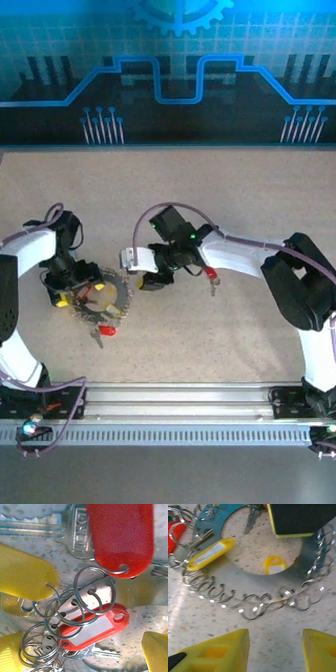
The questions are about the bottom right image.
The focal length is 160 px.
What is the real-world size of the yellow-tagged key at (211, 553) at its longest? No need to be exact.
5 centimetres.
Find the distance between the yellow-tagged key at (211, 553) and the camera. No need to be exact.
14 centimetres.
